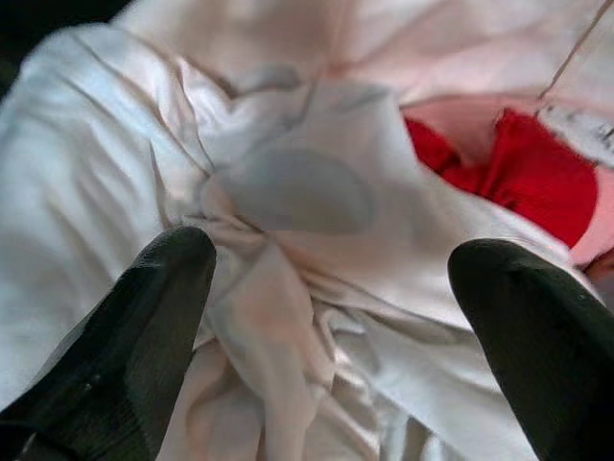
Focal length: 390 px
Prompt: Find the distance between the surface at (423,313) and the camera. I need it in centimeters. Number only.
Response: 13.3

Prompt: Distance from the surface at (73,33) to the red garment @ (528,178) (centimeters)? Number only.
Response: 17.4

Prompt: The surface at (606,128) further away than the red garment @ (528,178)?
Response: yes

Prompt: The surface at (556,81) is it farther from camera than the surface at (364,422)?
Response: yes

Prompt: Is the surface at (52,157) less than 6 cm out from the lens?
Response: no

